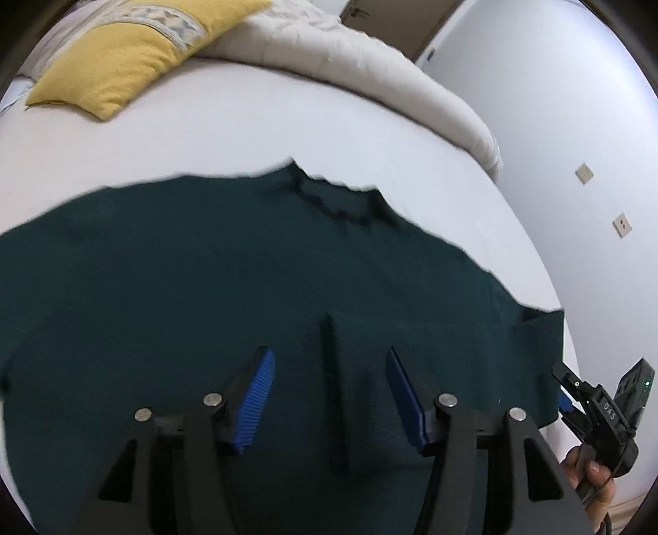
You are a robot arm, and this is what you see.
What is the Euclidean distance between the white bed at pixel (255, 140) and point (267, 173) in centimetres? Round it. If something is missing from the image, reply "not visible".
About 7 centimeters.
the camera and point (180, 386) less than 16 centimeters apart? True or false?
true
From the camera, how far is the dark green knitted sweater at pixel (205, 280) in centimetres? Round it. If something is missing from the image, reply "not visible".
It's 12 centimeters away.
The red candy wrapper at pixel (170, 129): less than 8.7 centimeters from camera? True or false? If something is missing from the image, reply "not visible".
not visible
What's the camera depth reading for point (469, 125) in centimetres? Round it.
Depth: 48 centimeters.
